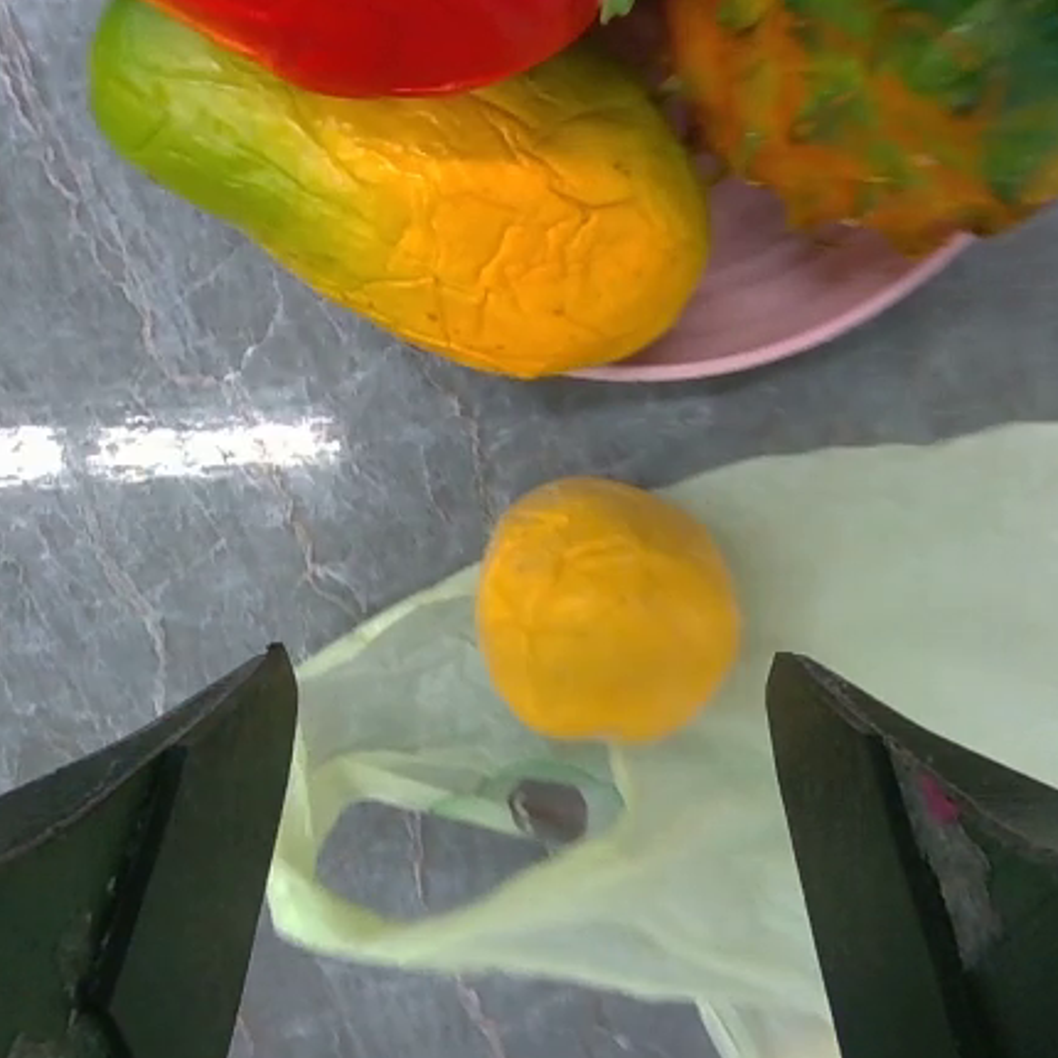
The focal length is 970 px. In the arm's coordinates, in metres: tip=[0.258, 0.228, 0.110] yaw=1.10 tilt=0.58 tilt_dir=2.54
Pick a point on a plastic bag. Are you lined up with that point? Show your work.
Plastic bag: at (992, 594)
Going straight down, the gripper lands at: (511, 568)
Gap right in the picture ≈ 0.134 m
Gap up in the picture ≈ -0.026 m
Picture right, in the arm's axes = (cos(yaw), sin(yaw)) = (cos(1.10), sin(1.10)) = (0.454, 0.891)
Picture up, in the arm's axes = (-sin(yaw), cos(yaw)) = (-0.891, 0.454)
Move = gap right × picture right + gap up × picture up = 0.134 × (0.454, 0.891) + (-0.026) × (-0.891, 0.454) = (0.084, 0.108) m
Goal = tip + move = (0.258, 0.228) + (0.084, 0.108) = (0.342, 0.336) m
Distance to move = √(0.084² + 0.108²) = 0.137 m
Lined up (within 0.02 m)? 0.137 ≥ 0.02, so no
